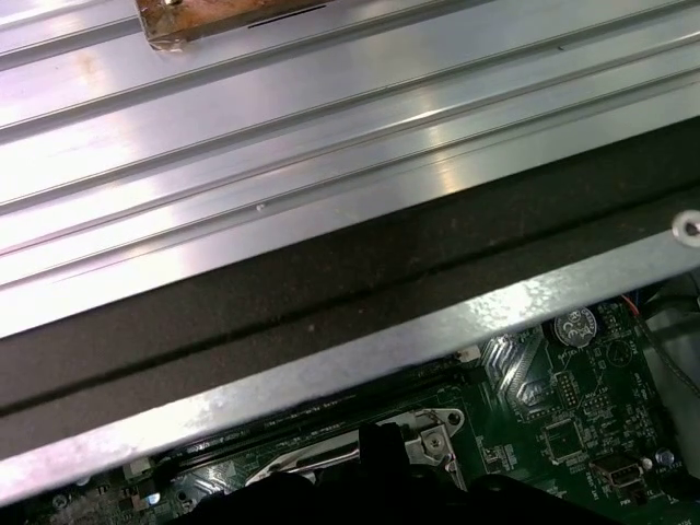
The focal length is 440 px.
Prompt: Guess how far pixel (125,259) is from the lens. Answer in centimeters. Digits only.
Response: 23.0

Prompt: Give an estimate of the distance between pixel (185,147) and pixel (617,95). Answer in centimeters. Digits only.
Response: 24.3

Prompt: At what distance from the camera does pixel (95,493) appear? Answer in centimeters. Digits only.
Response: 18.9

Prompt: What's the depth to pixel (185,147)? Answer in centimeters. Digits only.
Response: 23.0

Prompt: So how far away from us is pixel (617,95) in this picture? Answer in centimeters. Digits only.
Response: 24.5

